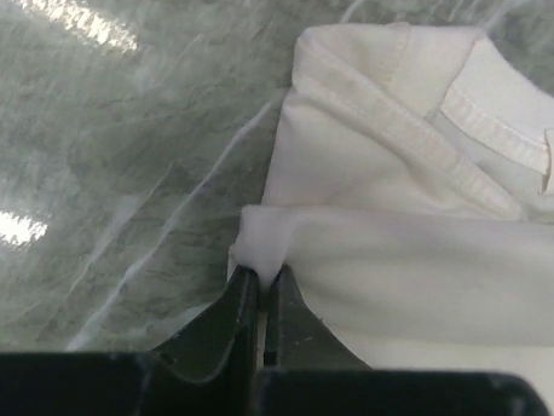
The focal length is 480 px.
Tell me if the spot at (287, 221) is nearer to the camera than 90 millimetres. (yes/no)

No

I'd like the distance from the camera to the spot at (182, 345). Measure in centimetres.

Roughly 8.3 centimetres

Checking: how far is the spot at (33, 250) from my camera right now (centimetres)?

Roughly 13.6 centimetres

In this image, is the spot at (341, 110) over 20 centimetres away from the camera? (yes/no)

No

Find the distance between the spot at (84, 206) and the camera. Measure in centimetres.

Roughly 13.8 centimetres

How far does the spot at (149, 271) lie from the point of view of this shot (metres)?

Roughly 0.147 metres

